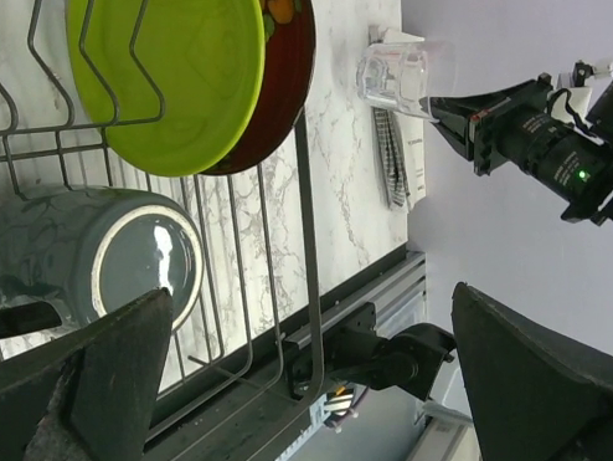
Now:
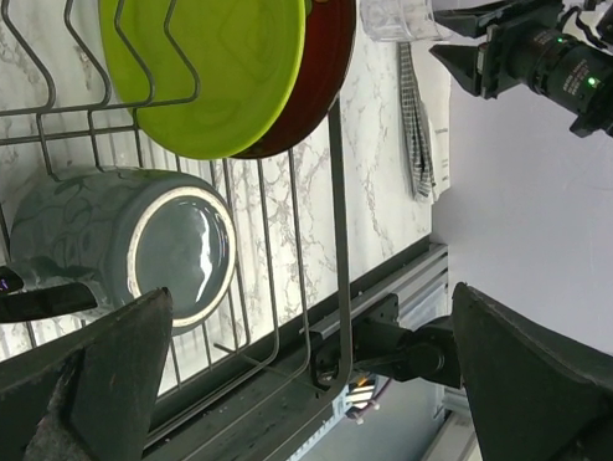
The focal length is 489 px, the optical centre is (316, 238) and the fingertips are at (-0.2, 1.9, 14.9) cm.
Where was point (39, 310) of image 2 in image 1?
[4, 329]
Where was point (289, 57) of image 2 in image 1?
[251, 75]
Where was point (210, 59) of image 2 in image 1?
[176, 77]
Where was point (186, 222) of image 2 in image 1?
[150, 239]
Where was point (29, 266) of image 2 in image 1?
out of view
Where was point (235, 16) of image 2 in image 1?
[199, 37]
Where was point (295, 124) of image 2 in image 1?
[262, 139]
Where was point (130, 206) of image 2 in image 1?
[95, 225]
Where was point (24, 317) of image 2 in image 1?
out of view
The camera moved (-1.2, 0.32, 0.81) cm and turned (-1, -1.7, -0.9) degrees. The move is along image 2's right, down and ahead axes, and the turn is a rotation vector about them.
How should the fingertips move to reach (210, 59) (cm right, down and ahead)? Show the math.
In image 1: (176, 77)
Lens distortion: small
With the camera's turn undone = (176, 77) rotated by (1, 1.7, 0.9) degrees = (193, 67)
Shift in x = 193 - 210 = -17 px
Pixels from centre = 193 - 316 = -123 px
Depth = (focal length · move right - pixels from centre · move ahead) / shift = (489 · (-1.2) - (-123) · 0.81) / (-17) = (-586.8 - (-99.63)) / (-17) = -487.17 / (-17) = 28.7 cm
Right of the camera = (x - centre x) · depth / focal length = (210 - 316) · 28.7 / 489 = -6.2 cm
Down from the camera = (y - centre y) · depth / focal length = (59 - 238) · 28.7 / 489 = -10.5 cm
From the fingertips = (right, down, depth) - fingertips = (-6.2, -10.5, 28.7) - (-0.2, 1.9, 14.9) = (-6.0, -12.4, 13.8) cm
Between the fingers? no
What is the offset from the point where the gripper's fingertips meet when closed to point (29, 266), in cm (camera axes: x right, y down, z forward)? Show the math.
In image 1: out of view, so can't triangulate
Estimated depth ≈ 24.4 cm
Right of the camera ≈ -14.5 cm
Down from the camera ≈ 1.4 cm
From the fingertips = (right, down, depth) - fingertips = (-14.5, 1.4, 24.4) - (-0.2, 1.9, 14.9) = (-14.3, -0.5, 9.5) cm
Between the fingers? no
